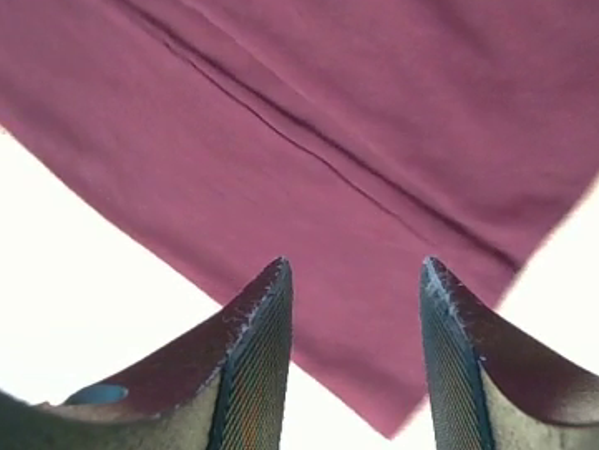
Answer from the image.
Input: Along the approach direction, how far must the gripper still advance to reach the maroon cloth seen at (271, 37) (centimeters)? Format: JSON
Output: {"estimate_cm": 15.3}
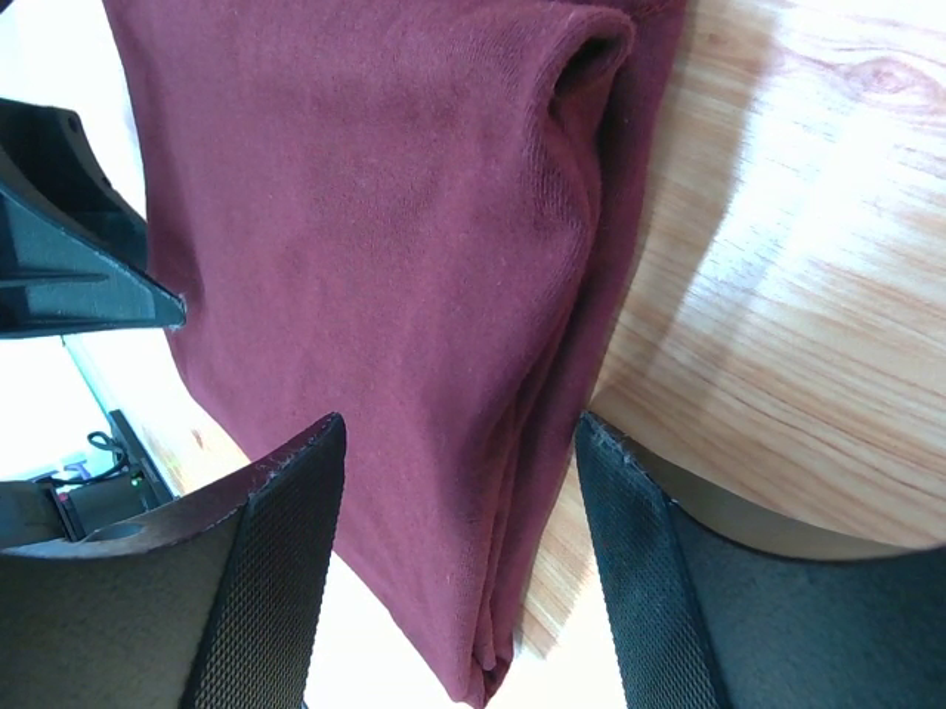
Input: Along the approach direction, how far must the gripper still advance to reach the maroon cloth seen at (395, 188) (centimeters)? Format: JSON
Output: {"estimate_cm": 4.3}
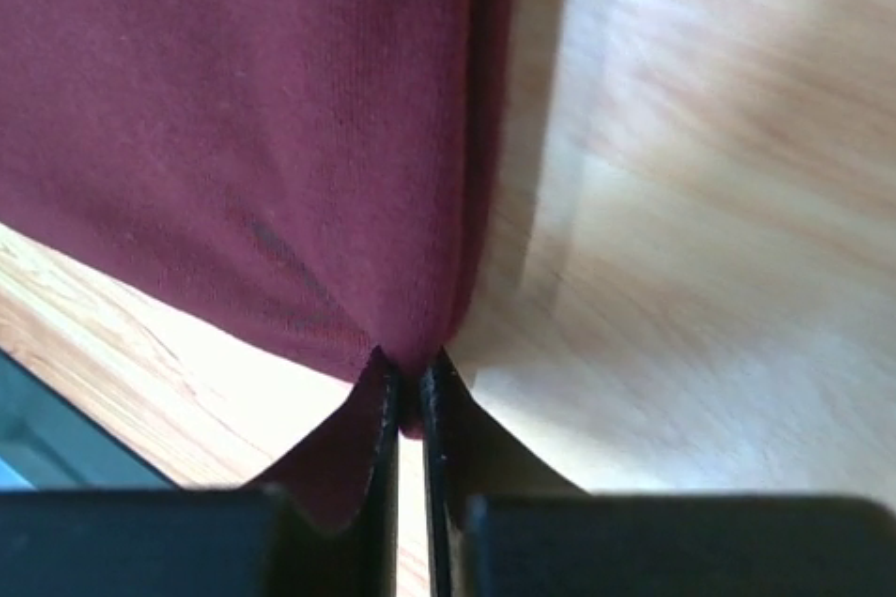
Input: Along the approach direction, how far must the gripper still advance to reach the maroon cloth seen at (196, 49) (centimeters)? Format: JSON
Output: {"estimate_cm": 3.6}
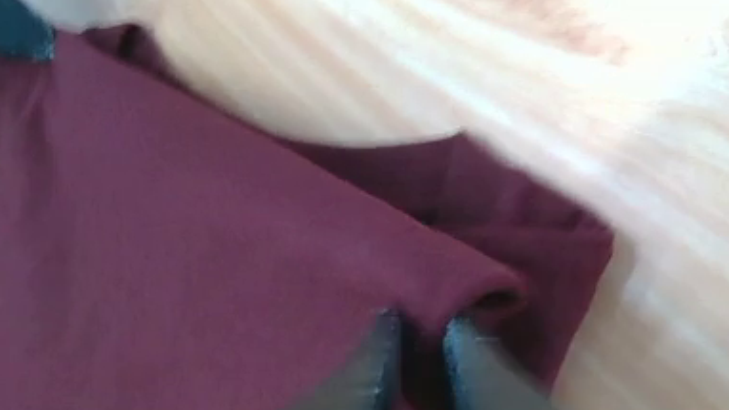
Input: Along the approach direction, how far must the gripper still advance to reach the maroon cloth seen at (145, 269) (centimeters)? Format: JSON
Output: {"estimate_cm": 7.1}
